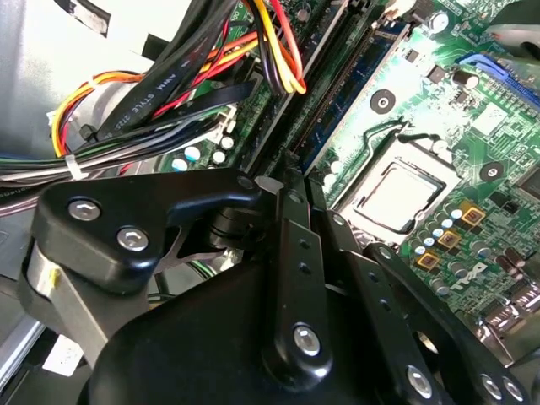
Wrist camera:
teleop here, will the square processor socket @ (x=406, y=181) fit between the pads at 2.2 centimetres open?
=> No.
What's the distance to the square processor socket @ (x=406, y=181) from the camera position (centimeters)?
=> Approximately 17.5 centimetres.
